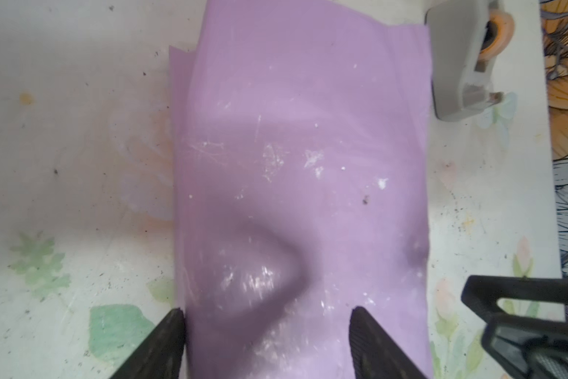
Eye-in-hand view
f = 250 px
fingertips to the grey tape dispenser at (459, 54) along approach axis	21.9 cm
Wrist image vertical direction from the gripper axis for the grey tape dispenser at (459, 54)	Up
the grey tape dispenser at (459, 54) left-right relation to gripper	Right
